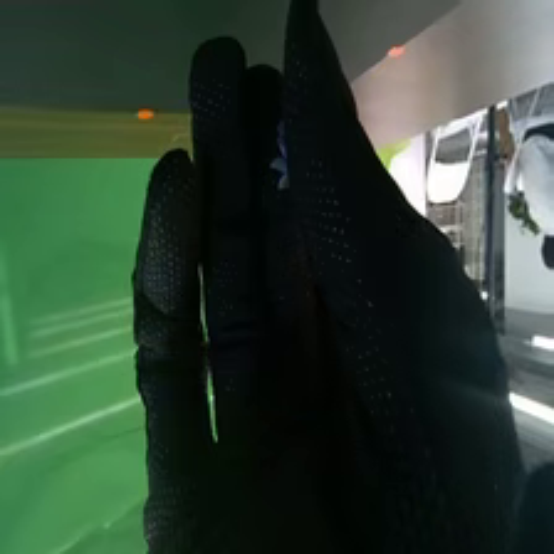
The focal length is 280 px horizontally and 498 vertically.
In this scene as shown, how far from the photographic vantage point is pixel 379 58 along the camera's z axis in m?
0.206

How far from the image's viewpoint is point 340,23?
16.9 cm

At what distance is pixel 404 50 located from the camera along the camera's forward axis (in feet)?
0.662

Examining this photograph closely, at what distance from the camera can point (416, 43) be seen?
0.194 m

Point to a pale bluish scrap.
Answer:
(280, 161)
